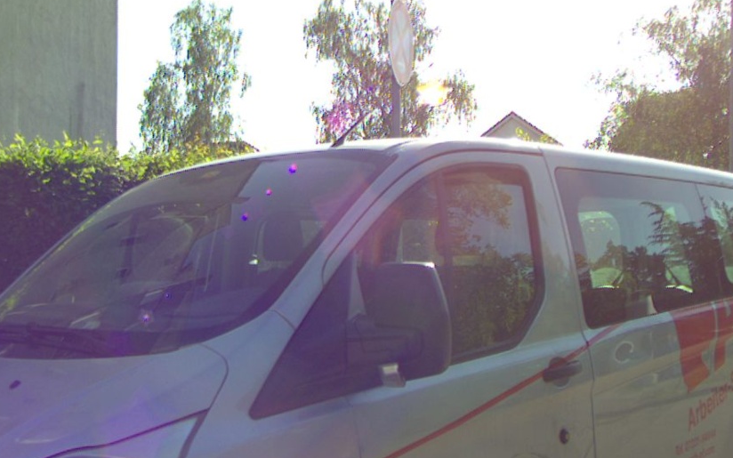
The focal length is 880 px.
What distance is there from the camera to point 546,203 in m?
3.19

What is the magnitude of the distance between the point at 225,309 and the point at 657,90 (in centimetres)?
4035

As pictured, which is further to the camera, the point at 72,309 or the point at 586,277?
the point at 586,277

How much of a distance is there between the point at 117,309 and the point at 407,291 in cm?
91

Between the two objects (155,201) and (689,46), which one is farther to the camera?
(689,46)

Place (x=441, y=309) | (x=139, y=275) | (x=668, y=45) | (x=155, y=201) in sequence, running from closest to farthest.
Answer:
(x=139, y=275) < (x=441, y=309) < (x=155, y=201) < (x=668, y=45)

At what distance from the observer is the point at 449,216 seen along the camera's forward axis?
288cm

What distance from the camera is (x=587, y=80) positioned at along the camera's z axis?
45.2 m

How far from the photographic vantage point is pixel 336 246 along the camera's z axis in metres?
2.47

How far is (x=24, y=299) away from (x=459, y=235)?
5.72 ft

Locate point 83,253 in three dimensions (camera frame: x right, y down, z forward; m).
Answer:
(-1.14, 0.09, 3.44)

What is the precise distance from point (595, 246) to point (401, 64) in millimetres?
3093

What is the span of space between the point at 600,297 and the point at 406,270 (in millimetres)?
1122

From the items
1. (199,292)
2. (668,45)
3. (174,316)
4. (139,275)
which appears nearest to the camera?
(174,316)

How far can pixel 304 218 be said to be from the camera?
259 cm

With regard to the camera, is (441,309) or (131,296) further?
(441,309)

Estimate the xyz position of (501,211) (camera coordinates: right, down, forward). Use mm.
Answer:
(445, -56, 3221)

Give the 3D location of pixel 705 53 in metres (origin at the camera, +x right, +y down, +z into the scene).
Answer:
(13.39, -6.78, 39.85)

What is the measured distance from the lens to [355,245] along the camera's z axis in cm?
258

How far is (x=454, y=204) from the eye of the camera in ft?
9.44

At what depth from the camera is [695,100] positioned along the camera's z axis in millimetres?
41572

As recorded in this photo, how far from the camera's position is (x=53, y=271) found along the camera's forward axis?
3373 millimetres

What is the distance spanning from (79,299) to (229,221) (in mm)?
1477
